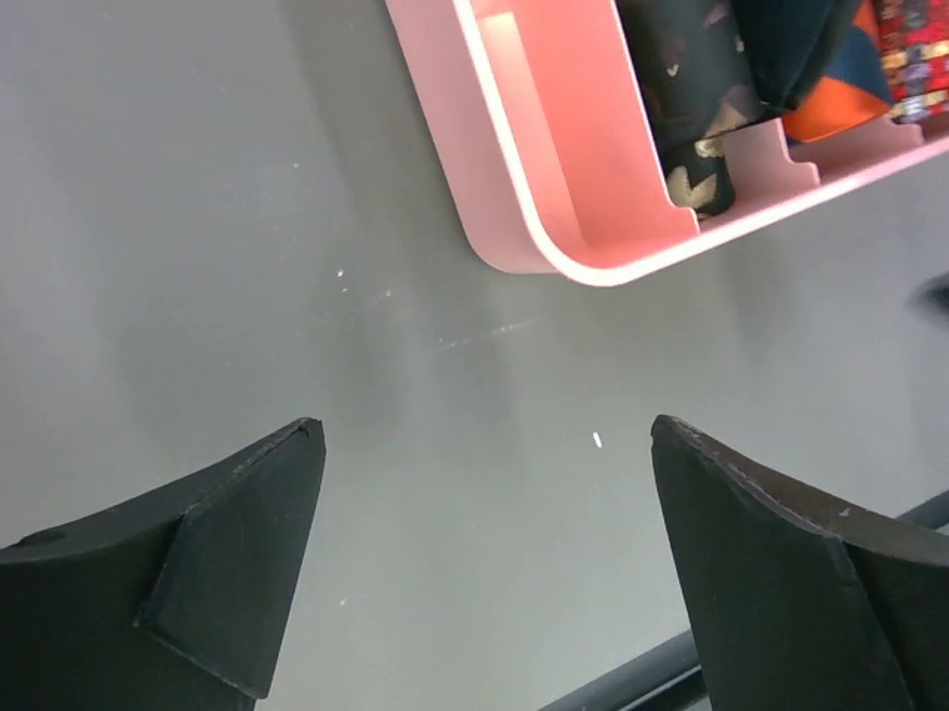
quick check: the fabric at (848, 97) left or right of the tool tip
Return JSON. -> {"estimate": "right"}
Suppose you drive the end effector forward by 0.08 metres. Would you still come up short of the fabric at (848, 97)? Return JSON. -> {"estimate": true}
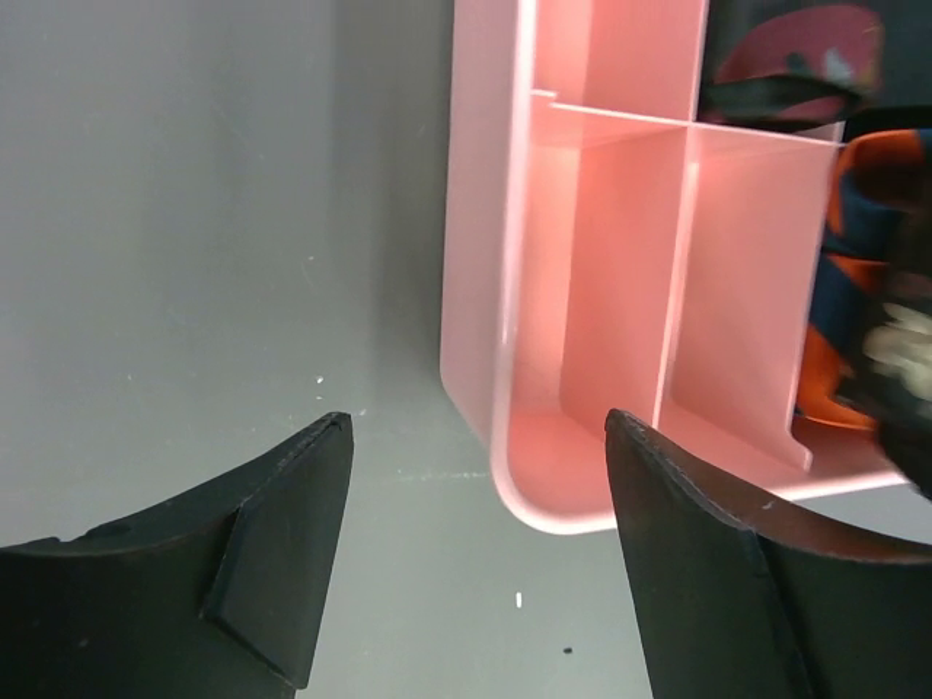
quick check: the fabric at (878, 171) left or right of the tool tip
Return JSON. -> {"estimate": "right"}
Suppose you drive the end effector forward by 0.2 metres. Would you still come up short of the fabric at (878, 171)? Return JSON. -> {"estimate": false}
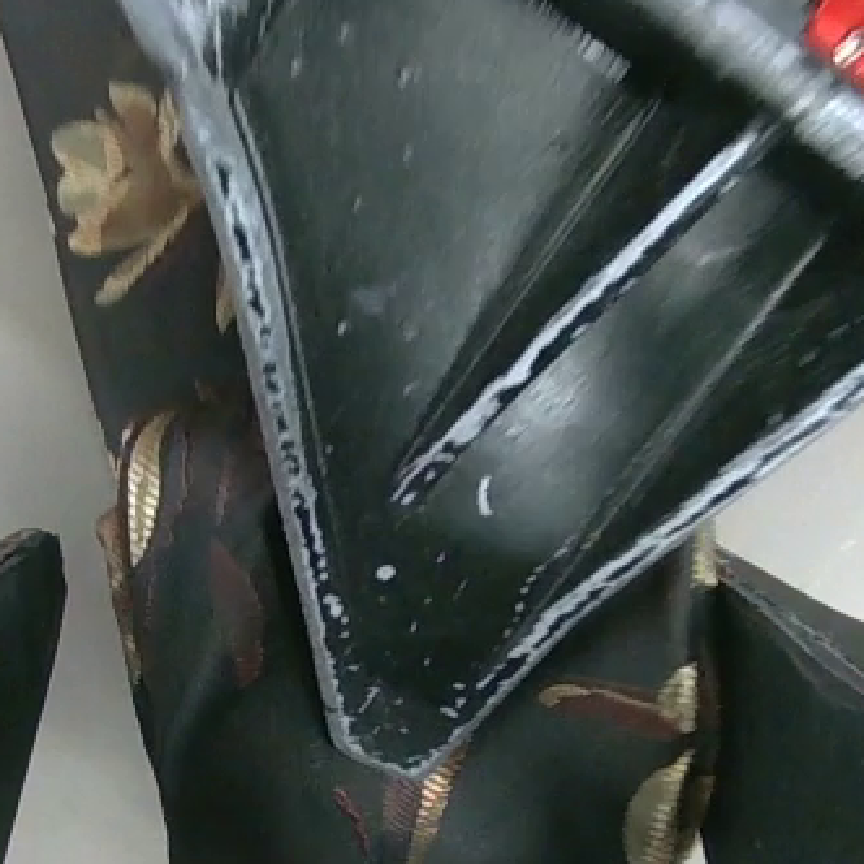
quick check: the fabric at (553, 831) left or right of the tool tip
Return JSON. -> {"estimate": "right"}
